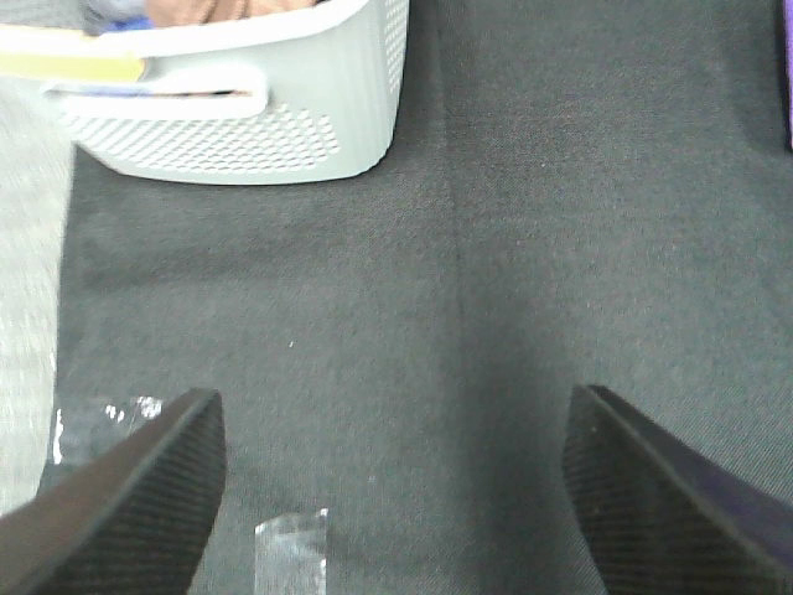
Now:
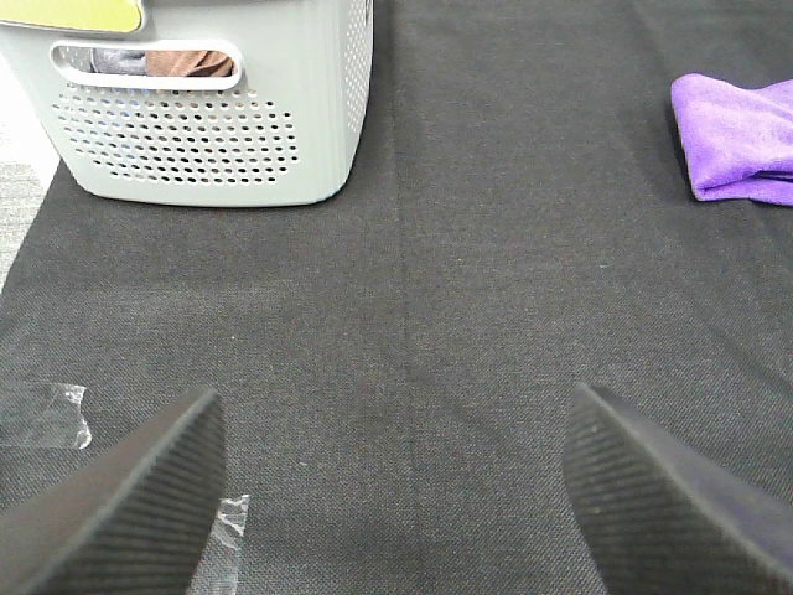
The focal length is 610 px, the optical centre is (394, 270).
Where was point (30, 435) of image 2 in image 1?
hidden
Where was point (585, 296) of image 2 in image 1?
[653, 285]
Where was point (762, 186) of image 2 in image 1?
out of view
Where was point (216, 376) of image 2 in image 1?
[278, 387]
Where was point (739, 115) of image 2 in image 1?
out of view
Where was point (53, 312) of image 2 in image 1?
[114, 318]
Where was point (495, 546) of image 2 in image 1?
[550, 559]
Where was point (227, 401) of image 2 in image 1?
[293, 413]
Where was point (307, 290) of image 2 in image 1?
[359, 285]
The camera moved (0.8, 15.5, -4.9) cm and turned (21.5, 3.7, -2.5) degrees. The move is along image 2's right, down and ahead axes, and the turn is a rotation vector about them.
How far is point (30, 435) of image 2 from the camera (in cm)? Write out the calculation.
Match in image 1: hidden, so can't triangulate
Depth by eye ≈ 38.4 cm
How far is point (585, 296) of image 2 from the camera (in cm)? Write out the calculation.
Match in image 1: (653, 285)
Lens distortion: small
Corrected for the turn = (653, 285) rotated by (-21.5, -3.7, 2.5) degrees = (621, 536)
Parallax in y = 536 - 296 = 240 px
Pixels from centre = 536 - 270 = 266 px
Depth = (focal length × move down - pixels from centre × move ahead) / parallax = (610 × 15.5 - 266 × (-4.9)) / 240 = (9455 - (-1303.4)) / 240 = 10758.4 / 240 = 44.8 cm
